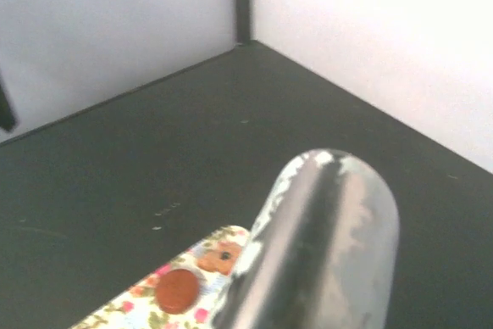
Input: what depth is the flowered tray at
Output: about 36.0 centimetres
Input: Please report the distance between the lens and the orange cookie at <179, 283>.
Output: about 37.4 centimetres
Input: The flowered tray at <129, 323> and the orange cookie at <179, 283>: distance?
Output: about 5.9 centimetres
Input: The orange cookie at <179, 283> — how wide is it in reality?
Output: about 4.4 centimetres
